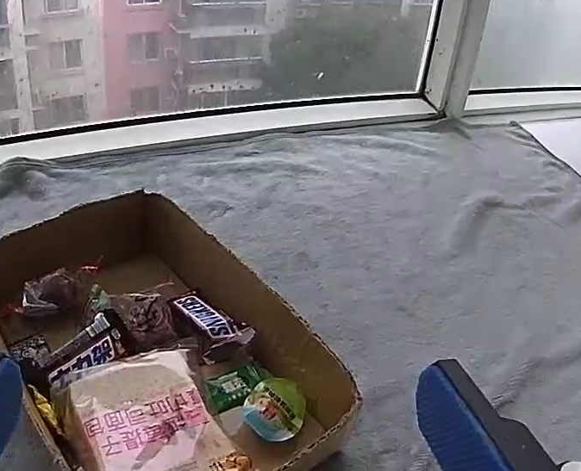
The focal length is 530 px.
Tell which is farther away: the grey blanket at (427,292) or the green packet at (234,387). The grey blanket
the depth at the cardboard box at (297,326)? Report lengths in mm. 343 mm
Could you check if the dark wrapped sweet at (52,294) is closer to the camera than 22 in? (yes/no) Yes
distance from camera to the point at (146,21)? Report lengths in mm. 546 mm
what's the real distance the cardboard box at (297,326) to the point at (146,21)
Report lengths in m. 0.397 m
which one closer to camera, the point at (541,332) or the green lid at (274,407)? The green lid at (274,407)
